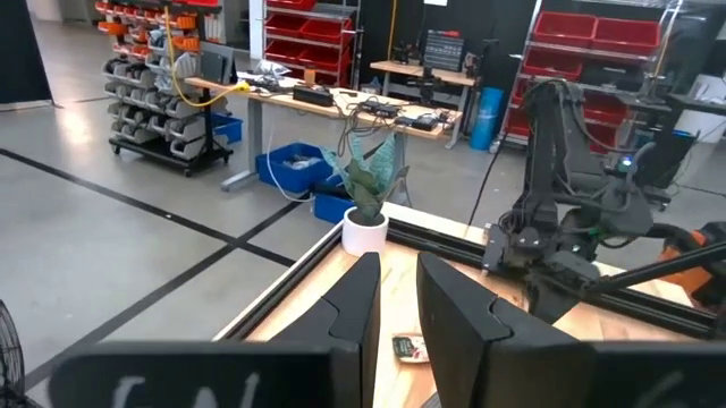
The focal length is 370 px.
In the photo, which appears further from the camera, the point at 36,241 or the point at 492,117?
the point at 492,117

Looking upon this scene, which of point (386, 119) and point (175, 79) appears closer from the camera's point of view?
point (386, 119)

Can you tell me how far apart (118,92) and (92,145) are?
72.1 cm

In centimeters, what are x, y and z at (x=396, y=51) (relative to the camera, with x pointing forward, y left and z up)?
(486.7, -40.3, 207.4)

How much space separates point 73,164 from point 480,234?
11.126 ft

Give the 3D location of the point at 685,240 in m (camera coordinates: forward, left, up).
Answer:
(1.818, -1.601, -0.168)

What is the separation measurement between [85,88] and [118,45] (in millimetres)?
2535

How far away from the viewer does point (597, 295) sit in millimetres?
712

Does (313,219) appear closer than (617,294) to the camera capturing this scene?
No

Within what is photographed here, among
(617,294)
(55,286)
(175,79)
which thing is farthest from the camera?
(175,79)

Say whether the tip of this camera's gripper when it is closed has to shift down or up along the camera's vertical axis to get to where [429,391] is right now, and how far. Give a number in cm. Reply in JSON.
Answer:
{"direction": "down", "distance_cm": 23.7}

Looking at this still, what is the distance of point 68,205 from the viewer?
242.5cm

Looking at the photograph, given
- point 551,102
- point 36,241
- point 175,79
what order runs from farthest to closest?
point 175,79 → point 36,241 → point 551,102

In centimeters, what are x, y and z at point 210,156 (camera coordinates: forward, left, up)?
(319.0, 135.7, 44.0)

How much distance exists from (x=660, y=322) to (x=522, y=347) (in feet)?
2.776

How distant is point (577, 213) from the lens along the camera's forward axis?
1.768 ft

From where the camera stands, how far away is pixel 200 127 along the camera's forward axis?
3006 millimetres

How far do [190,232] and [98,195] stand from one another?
88.6 cm

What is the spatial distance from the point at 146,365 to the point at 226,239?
7.881 feet

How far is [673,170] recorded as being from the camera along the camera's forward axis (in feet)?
11.207

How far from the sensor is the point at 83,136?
3510 millimetres

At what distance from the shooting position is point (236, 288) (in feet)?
6.210

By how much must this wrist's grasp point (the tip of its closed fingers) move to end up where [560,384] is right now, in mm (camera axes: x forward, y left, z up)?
(-70, -11, 0)

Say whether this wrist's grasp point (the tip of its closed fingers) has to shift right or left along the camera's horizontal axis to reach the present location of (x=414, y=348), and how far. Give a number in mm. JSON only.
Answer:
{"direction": "right", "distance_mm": 64}

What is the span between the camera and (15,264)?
6.170 ft

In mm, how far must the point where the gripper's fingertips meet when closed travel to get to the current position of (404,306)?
572

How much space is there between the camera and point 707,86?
10.240ft
